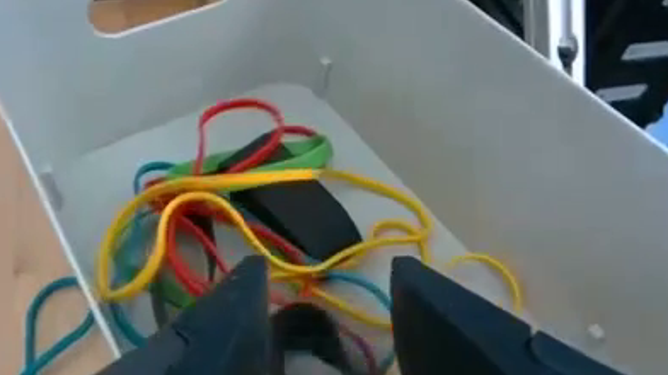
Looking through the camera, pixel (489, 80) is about 16.7 centimeters away.
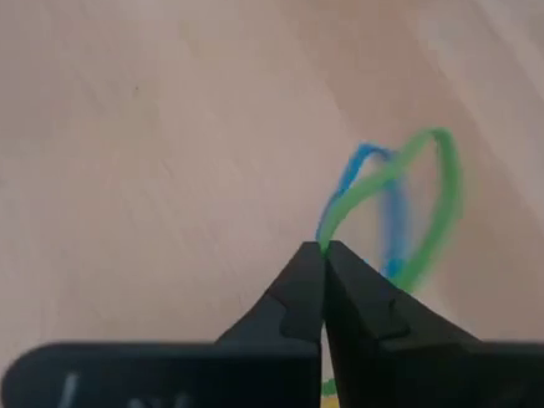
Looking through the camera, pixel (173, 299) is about 15.1 centimeters away.
